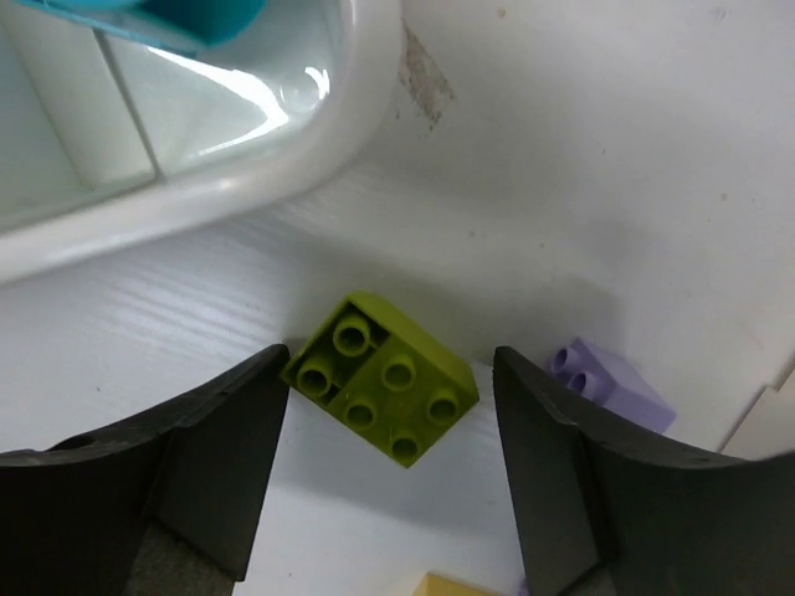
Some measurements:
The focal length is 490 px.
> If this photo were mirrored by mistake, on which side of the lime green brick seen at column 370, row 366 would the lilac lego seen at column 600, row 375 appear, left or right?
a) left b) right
a)
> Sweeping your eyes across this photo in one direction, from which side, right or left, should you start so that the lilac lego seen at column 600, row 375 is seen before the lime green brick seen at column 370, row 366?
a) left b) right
b)
